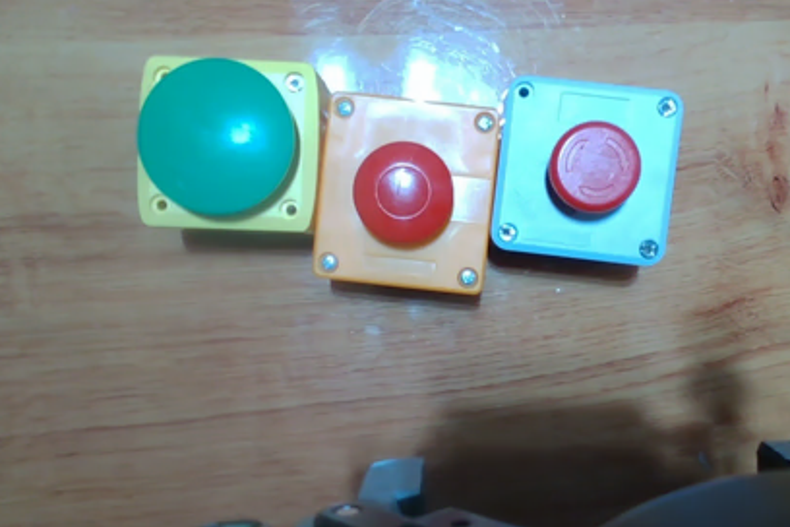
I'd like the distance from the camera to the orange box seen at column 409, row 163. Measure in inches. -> Roughly 13.5in.
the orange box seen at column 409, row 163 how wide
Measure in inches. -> Around 2.8in, I'd say.
